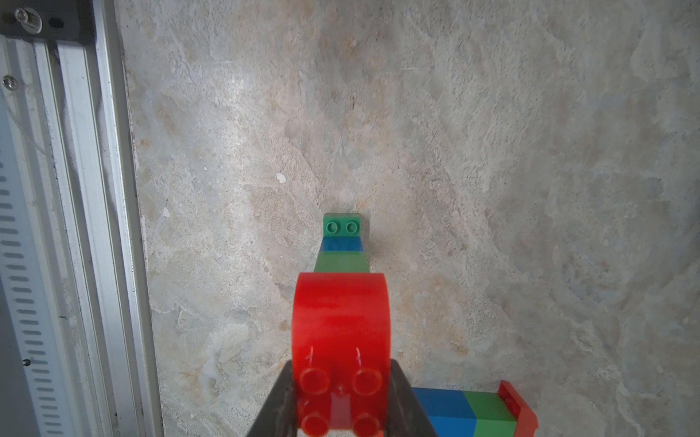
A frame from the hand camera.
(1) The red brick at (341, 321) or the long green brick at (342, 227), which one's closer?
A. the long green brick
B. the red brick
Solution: B.
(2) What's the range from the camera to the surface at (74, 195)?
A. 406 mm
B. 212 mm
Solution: B.
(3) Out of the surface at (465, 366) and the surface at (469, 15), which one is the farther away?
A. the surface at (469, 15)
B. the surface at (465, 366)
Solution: B.
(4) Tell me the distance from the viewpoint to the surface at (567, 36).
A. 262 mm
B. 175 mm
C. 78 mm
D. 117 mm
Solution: B.
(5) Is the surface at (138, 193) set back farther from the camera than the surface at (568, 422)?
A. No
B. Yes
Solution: A.
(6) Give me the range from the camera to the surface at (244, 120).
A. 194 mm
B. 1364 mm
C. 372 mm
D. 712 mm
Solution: A.
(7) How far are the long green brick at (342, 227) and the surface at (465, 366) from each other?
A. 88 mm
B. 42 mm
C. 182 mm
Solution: C.
